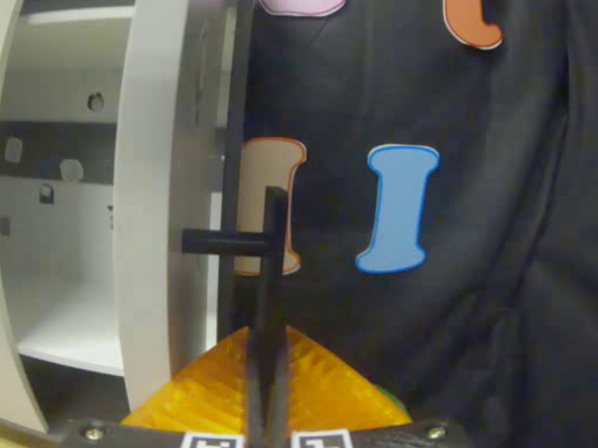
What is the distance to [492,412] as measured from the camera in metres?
0.854

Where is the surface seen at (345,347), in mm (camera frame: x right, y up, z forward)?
(113, -332, 831)

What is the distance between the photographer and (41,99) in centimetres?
52.1

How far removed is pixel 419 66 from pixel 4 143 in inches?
33.27

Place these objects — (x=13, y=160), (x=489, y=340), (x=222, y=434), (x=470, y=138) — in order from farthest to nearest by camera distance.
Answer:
(x=489, y=340) > (x=470, y=138) > (x=13, y=160) > (x=222, y=434)

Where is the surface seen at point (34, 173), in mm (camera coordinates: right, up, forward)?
(-486, 90, 555)

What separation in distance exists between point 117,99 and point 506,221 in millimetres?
840

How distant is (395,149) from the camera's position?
70.6cm

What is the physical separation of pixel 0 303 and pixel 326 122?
2.075 feet

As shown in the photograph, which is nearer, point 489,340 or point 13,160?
point 13,160

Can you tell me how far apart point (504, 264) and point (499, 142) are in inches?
12.68

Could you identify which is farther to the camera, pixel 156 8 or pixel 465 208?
pixel 465 208

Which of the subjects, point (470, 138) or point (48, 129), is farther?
point (470, 138)

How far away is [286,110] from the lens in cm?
67.0

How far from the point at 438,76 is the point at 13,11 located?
746 millimetres

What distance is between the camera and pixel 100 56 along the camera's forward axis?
0.440 metres

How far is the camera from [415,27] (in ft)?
2.131

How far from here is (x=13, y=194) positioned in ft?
1.807

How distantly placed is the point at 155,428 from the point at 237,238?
7.6 cm

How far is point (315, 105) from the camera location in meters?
0.674

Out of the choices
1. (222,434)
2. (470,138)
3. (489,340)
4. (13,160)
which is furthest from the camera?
(489,340)

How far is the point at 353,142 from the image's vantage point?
69.8 centimetres

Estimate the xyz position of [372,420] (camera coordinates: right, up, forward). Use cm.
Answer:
(2.0, -6.0, 8.6)
